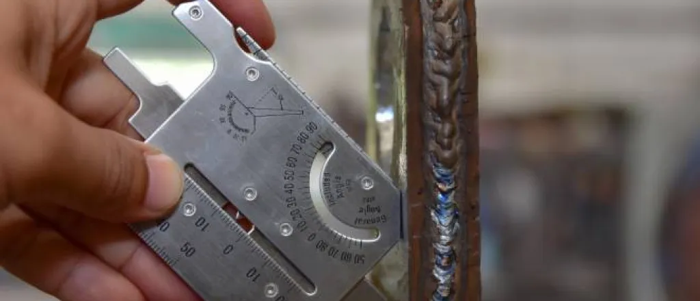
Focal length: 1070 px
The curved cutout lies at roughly 11.5 inches from the camera.
